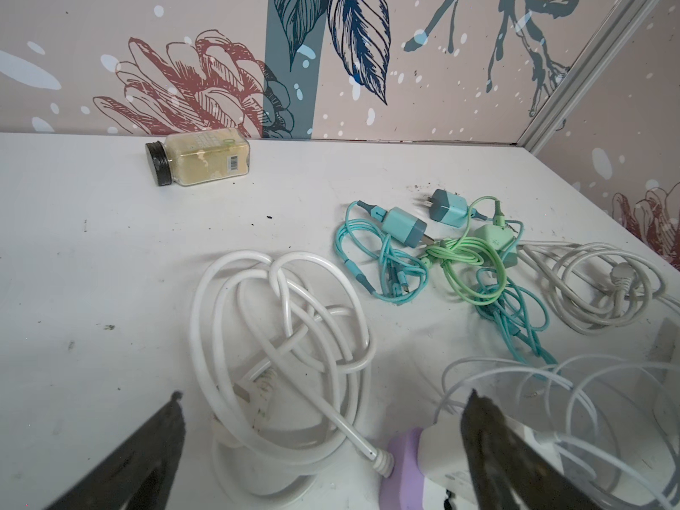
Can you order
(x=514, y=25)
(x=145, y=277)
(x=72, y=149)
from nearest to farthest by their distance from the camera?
(x=145, y=277) → (x=72, y=149) → (x=514, y=25)

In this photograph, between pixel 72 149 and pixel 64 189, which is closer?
pixel 64 189

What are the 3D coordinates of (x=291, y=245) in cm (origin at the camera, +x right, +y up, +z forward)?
(-5.4, 1.0, 30.9)

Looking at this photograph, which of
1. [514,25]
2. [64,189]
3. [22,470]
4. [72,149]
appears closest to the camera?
[22,470]

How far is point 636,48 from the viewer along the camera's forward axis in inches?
22.19

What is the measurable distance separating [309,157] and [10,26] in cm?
35.0

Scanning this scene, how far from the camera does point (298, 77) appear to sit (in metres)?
0.431

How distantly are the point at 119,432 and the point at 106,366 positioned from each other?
0.144 feet

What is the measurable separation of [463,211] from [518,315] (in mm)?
138

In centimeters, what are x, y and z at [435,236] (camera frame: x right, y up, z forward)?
(12.4, 2.4, 39.0)

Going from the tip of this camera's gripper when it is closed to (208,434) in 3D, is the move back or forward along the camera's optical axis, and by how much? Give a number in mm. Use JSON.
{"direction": "forward", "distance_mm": 91}

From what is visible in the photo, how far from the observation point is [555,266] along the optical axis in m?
0.394

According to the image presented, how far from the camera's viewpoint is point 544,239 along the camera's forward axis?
46.0 cm

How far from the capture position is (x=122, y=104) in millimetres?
358

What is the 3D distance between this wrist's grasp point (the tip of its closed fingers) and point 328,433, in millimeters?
128

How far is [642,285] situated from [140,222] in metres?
0.585

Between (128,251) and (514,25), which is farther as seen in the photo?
(514,25)

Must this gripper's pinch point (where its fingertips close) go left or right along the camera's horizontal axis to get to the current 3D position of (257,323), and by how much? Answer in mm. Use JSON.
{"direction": "left", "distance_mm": 65}

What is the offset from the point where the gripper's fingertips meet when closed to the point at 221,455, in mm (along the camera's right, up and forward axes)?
(-69, -72, 86)

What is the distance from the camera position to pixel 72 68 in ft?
1.032

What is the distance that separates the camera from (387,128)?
0.561 m

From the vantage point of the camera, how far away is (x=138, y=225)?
268 millimetres

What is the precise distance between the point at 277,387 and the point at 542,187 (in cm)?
60.8

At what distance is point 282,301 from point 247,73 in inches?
13.06

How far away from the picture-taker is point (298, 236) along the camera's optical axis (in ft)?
1.048

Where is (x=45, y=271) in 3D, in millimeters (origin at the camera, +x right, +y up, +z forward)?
(-240, -13, 216)
